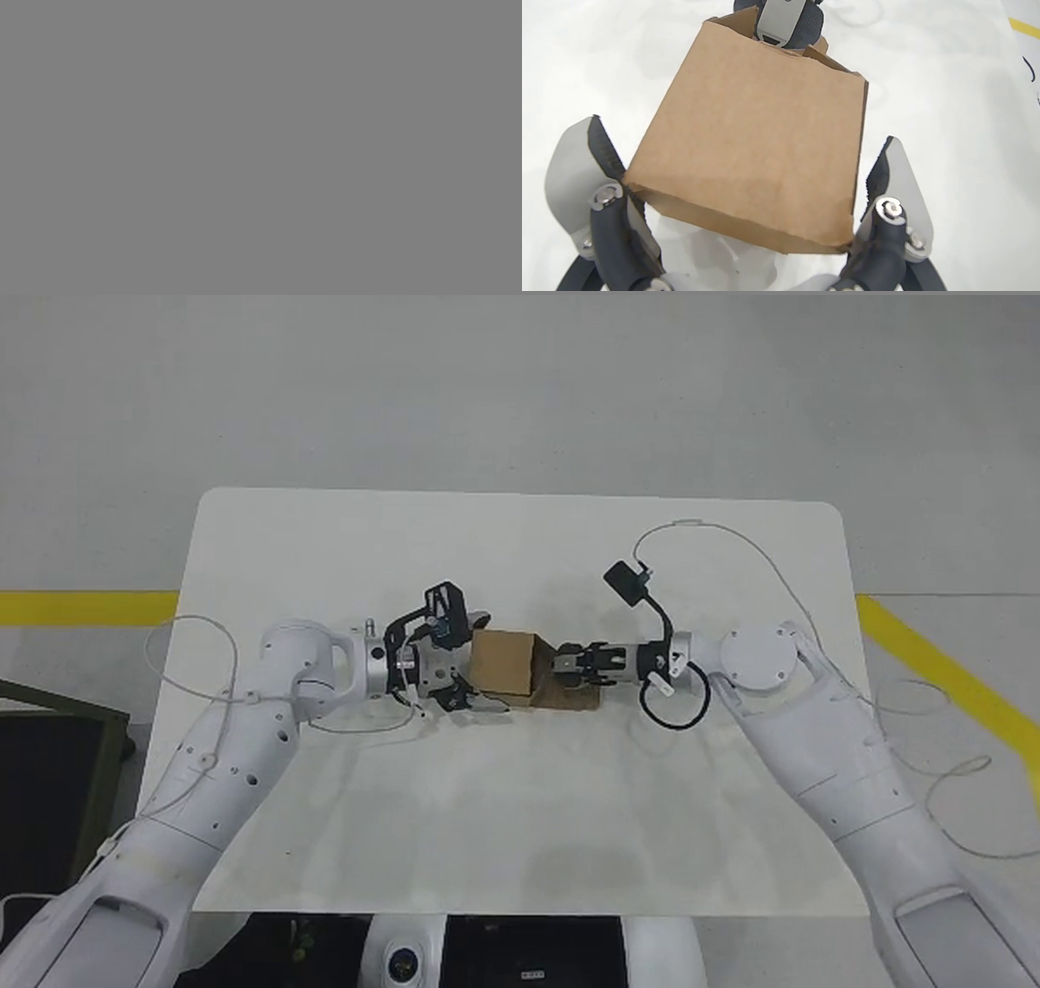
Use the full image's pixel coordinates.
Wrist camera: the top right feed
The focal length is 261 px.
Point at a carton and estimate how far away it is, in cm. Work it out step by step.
Position in the image: (752, 141)
Edge pixels: (659, 106), (856, 180)
Size in pixels = sqrt((856 - 659)**2 + (180 - 106)**2) = 210 px
Actual size ~ 7.9 cm
Depth = focal length * actual size / size in pixels = 261 * 7.9 / 210 = 9.8 cm
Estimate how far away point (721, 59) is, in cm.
11.0
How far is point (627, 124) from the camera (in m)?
0.174
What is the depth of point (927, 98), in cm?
23.5
